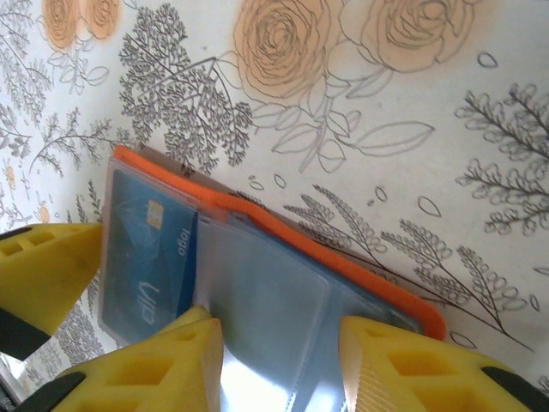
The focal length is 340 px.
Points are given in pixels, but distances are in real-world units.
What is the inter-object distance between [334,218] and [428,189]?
29 millimetres

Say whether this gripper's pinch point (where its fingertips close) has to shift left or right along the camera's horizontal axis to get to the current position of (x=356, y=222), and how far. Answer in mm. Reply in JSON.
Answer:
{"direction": "right", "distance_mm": 23}

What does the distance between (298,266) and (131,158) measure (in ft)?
0.305

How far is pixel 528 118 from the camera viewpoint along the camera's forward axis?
7.4 cm

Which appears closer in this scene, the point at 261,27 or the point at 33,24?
the point at 261,27

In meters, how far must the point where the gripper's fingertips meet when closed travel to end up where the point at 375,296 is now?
0.029

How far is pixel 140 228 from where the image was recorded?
0.144 metres

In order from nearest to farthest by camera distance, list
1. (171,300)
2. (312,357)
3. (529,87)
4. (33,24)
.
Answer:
(529,87) → (312,357) → (171,300) → (33,24)

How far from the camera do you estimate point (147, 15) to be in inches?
5.50

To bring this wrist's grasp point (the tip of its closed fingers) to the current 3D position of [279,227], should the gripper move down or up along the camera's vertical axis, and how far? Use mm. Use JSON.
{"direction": "up", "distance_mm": 28}

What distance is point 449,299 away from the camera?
0.089m

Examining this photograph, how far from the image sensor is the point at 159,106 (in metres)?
0.144

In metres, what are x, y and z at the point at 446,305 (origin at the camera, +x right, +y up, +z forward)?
(0.046, -0.027, 0.090)

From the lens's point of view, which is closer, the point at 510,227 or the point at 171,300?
the point at 510,227

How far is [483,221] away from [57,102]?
0.223m

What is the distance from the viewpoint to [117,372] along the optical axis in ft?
0.214

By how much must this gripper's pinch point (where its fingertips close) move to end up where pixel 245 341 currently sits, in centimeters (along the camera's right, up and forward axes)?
(-1.3, -1.4, 2.9)

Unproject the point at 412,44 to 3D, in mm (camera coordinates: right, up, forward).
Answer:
(35, 41, 85)

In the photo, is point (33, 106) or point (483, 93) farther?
point (33, 106)

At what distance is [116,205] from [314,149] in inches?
3.84

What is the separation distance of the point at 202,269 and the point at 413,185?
3.25 inches

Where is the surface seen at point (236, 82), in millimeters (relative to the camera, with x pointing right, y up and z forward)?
(-14, 44, 119)

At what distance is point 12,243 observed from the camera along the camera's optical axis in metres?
0.155

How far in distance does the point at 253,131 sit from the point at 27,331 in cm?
15.2

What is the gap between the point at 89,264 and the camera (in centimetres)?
17.6

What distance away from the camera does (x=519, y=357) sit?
82 mm

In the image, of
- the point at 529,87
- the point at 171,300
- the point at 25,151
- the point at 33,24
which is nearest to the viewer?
the point at 529,87
